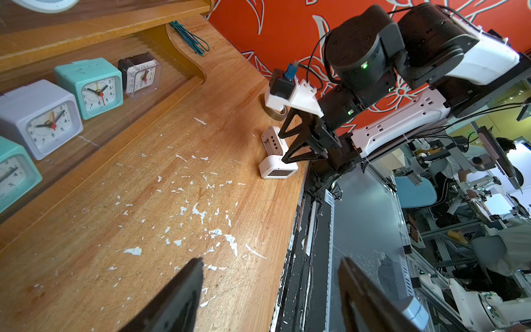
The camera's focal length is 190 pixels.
With 400 mm more along my pointing direction, would I still be short of the teal clock seen at <91, 78>? True or false? False.
Which way to the teal clock seen at <91, 78> from the tool tip, left or right? Reply in plain English. The answer is left.
From what the wrist cam shows, up or down to be dead-on the teal clock seen at <91, 78>? Reply in plain English. Up, in the image.
